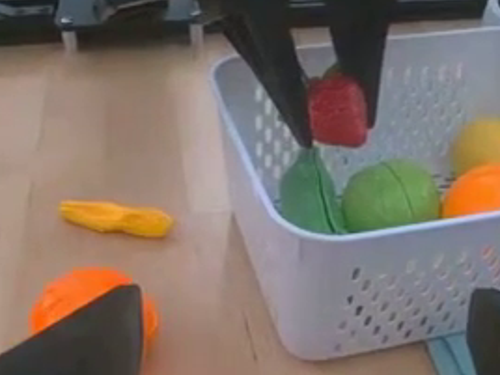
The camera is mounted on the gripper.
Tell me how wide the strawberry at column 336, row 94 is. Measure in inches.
1.0 inches
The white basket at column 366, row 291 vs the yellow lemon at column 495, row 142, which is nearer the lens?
The white basket
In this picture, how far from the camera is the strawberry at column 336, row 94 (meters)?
0.271 meters
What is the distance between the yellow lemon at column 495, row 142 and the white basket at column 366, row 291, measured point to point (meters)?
0.153 meters
